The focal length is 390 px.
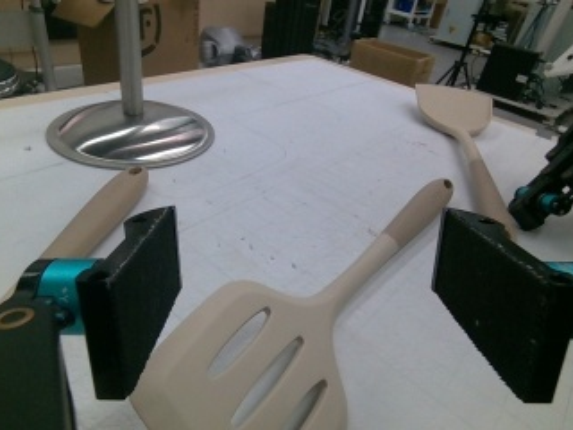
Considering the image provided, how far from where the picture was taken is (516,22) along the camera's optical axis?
10.908 ft

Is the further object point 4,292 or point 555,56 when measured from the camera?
point 555,56

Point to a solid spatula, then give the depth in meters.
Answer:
(455, 108), 0.504 meters

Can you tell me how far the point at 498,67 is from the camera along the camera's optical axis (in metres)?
2.692

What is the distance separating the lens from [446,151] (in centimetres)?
43.5

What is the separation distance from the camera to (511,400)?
0.191 metres

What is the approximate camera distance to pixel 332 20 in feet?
11.234

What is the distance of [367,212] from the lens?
308mm

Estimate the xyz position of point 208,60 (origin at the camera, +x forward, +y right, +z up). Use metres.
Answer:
(2.371, -0.481, 0.953)

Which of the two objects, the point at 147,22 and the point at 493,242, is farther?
the point at 147,22

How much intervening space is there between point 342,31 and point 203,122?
3.389 metres

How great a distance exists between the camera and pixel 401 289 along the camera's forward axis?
0.796ft

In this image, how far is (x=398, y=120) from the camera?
49.4cm

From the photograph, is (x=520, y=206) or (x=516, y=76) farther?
(x=516, y=76)

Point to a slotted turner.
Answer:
[249,357]

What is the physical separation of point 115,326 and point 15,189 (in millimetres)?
256

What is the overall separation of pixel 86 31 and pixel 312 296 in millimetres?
1839

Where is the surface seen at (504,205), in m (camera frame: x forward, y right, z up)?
(0.333, 0.182, 0.008)

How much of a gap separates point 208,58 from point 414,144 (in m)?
2.213
